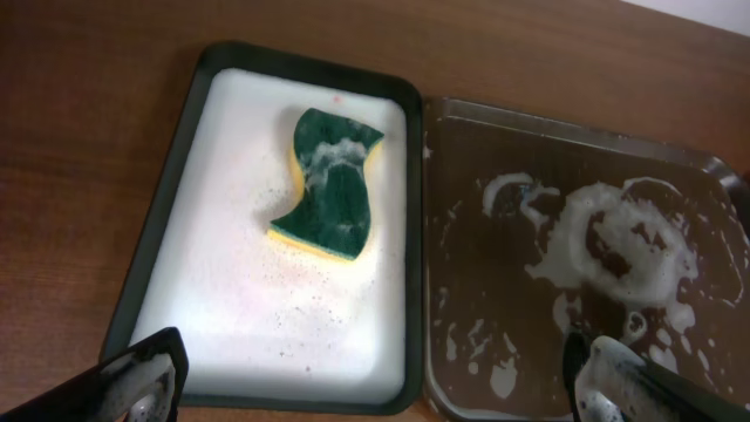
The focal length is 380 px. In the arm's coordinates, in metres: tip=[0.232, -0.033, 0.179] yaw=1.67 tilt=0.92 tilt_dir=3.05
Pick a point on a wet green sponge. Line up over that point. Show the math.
Wet green sponge: pixel (324, 226)
Going straight down, the gripper lands at: (310, 373)
Gap right in the image ≈ 0.000 m
Gap up in the image ≈ 0.094 m
Image right, in the arm's axes = (cos(yaw), sin(yaw)) = (cos(1.67), sin(1.67)) = (-0.099, 0.995)
Image up, in the arm's axes = (-sin(yaw), cos(yaw)) = (-0.995, -0.099)
Move = gap right × image right + gap up × image up = 0.000 × (-0.099, 0.995) + 0.094 × (-0.995, -0.099) = (-0.094, -0.009) m
Goal = tip + move = (0.232, -0.033) + (-0.094, -0.009) = (0.138, -0.042) m
Length of the move = √((-0.094)² + (-0.009)²) = 0.094 m
Lined up already (within 0.02 m)? 0.094 ≥ 0.02, so no
